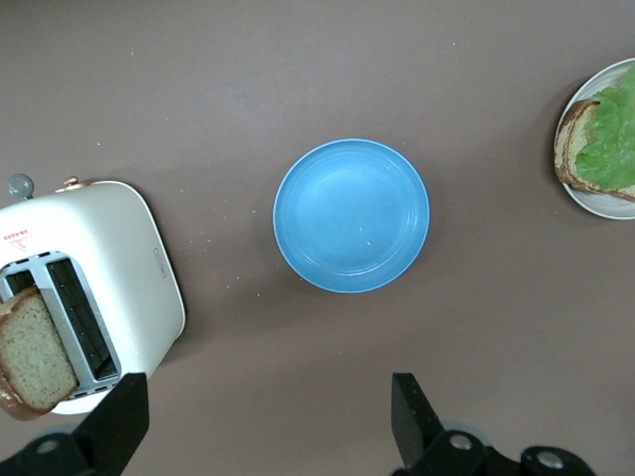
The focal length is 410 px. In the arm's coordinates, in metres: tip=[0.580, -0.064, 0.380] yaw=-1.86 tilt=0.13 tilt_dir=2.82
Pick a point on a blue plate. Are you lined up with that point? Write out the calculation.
Blue plate: at (352, 203)
Where the gripper would land: (290, 210)
Gap right in the image ~ 0.080 m
Gap up in the image ~ 0.006 m
Image right, in the arm's axes = (cos(yaw), sin(yaw)) = (cos(-1.86), sin(-1.86)) = (-0.285, -0.958)
Image up, in the arm's axes = (-sin(yaw), cos(yaw)) = (0.958, -0.285)
Move = gap right * image right + gap up * image up = 0.080 * (-0.285, -0.958) + 0.006 * (0.958, -0.285) = (-0.017, -0.078) m
New position = tip + move = (0.580, -0.064) + (-0.017, -0.078) = (0.563, -0.142) m
Distance to move = sqrt((-0.017)**2 + (-0.078)**2) = 0.080 m
Lined up (within 0.02 m)? 0.080 >= 0.02, so no
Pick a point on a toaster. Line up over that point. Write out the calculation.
Toaster: at (84, 242)
Where the gripper would land: (290, 210)
Gap right in the image ~ -0.191 m
Gap up in the image ~ 0.001 m
Image right, in the arm's axes = (cos(yaw), sin(yaw)) = (cos(-1.86), sin(-1.86)) = (-0.285, -0.958)
Image up, in the arm's axes = (-sin(yaw), cos(yaw)) = (0.958, -0.285)
Move = gap right * image right + gap up * image up = -0.191 * (-0.285, -0.958) + 0.001 * (0.958, -0.285) = (0.055, 0.183) m
New position = tip + move = (0.580, -0.064) + (0.055, 0.183) = (0.635, 0.119) m
Distance to move = sqrt(0.055**2 + 0.183**2) = 0.191 m
Lined up before the move (within 0.02 m)? 0.191 >= 0.02, so no
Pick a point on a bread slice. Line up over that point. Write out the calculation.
Bread slice: at (25, 368)
Where the gripper would land: (290, 210)
Gap right in the image ~ -0.231 m
Gap up in the image ~ -0.099 m
Image right, in the arm's axes = (cos(yaw), sin(yaw)) = (cos(-1.86), sin(-1.86)) = (-0.285, -0.958)
Image up, in the arm's axes = (-sin(yaw), cos(yaw)) = (0.958, -0.285)
Move = gap right * image right + gap up * image up = -0.231 * (-0.285, -0.958) + (-0.099) * (0.958, -0.285) = (-0.029, 0.250) m
New position = tip + move = (0.580, -0.064) + (-0.029, 0.250) = (0.551, 0.186) m
Distance to move = sqrt((-0.029)**2 + 0.250**2) = 0.252 m
Lined up before the move (within 0.02 m)? 0.252 >= 0.02, so no
